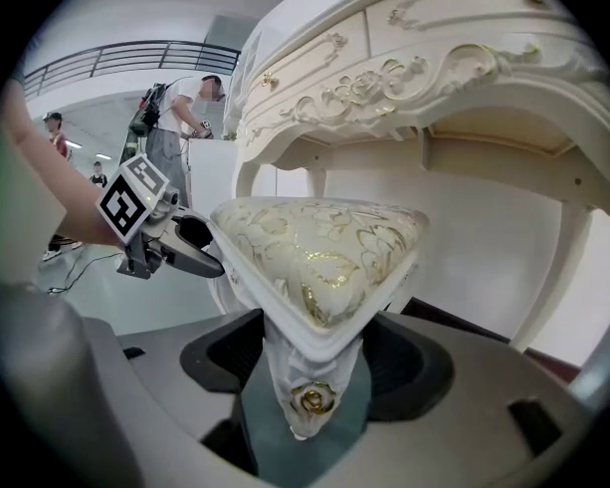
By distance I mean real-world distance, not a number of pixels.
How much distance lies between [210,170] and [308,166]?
667mm

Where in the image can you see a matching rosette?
(312, 396)

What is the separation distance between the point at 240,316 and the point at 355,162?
1.934 ft

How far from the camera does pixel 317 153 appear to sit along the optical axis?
0.565m

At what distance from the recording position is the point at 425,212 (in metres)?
0.367

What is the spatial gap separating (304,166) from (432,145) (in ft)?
1.552

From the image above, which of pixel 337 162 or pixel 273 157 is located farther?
pixel 337 162

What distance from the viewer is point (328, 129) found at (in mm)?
167

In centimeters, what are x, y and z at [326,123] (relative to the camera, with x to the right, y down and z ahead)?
(2.7, -15.4, 16.0)

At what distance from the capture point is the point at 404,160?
1.180ft

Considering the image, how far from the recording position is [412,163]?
34.4 cm

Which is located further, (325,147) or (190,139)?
(190,139)

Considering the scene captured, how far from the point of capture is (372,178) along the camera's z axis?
18.71 inches

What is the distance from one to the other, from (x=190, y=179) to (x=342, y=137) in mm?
896

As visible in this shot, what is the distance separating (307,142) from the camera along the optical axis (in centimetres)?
52.7

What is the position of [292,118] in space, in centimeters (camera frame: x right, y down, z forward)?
(-2.3, -20.5, 20.1)

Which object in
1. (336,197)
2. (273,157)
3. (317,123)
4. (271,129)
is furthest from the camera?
(336,197)

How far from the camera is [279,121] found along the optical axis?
8.81 inches
